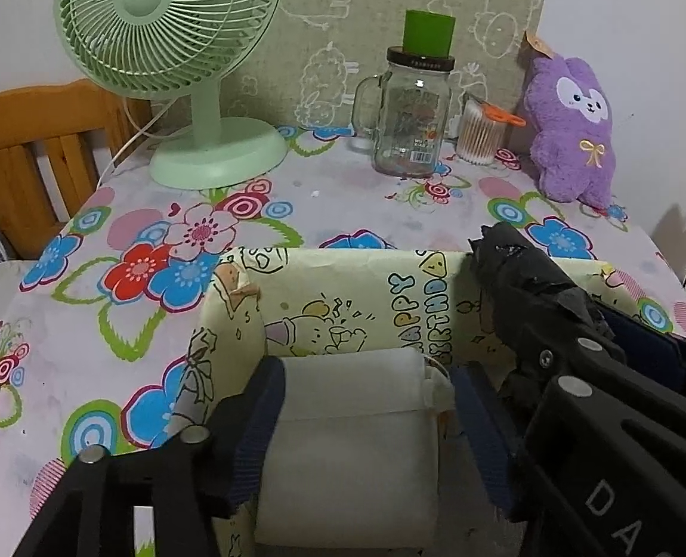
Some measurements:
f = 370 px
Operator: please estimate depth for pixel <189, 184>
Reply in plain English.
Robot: Its depth is about 36.3 centimetres.
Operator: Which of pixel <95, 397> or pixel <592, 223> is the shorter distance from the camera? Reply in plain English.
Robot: Pixel <95, 397> is closest.
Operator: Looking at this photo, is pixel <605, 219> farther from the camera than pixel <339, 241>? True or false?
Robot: True
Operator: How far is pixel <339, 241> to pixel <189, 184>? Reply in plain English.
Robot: Close to 18.3 centimetres.
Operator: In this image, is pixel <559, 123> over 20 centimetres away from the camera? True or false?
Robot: True
